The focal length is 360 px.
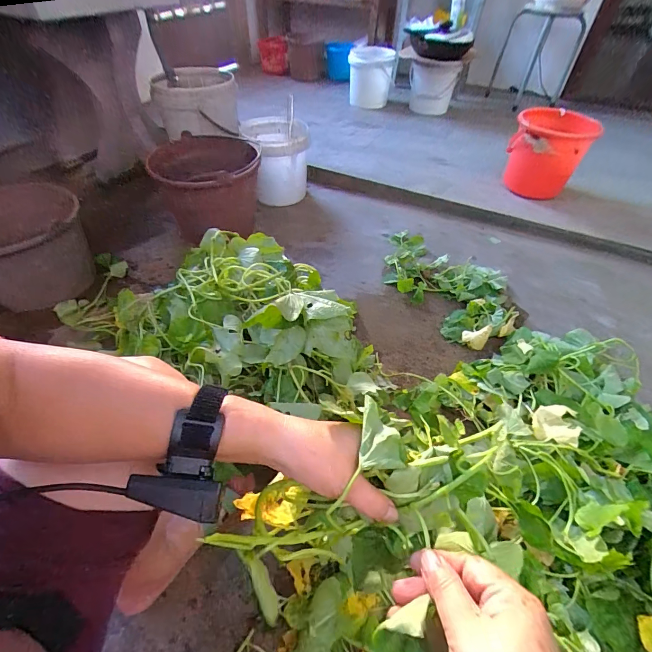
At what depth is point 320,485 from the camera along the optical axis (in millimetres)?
275

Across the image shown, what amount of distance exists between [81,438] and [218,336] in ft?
1.290

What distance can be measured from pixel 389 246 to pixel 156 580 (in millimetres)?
1076

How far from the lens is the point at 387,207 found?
1.394 m

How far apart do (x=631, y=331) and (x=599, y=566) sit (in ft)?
2.523

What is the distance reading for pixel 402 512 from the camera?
0.956 ft

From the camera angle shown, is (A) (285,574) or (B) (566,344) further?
(B) (566,344)

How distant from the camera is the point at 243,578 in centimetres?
58.0

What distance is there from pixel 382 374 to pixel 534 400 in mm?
318

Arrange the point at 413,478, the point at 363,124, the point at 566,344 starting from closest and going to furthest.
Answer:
1. the point at 413,478
2. the point at 566,344
3. the point at 363,124

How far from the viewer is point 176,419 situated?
0.268 meters

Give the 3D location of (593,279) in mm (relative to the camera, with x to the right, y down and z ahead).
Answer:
(854, -149, 1138)

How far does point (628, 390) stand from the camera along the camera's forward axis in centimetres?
74.9

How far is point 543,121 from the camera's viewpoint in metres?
1.331

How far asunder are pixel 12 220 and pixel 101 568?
1.032m

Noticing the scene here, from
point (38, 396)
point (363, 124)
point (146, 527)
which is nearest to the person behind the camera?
point (38, 396)

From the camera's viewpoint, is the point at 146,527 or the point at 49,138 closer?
the point at 146,527

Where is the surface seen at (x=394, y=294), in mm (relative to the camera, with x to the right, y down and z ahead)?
(206, -95, 1073)

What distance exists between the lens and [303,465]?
0.271 metres

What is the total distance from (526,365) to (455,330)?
0.223 meters

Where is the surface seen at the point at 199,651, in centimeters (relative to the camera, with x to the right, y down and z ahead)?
(-18.3, 47.1, 51.5)

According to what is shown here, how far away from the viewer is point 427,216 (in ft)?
4.437

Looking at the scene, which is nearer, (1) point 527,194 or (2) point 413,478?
(2) point 413,478
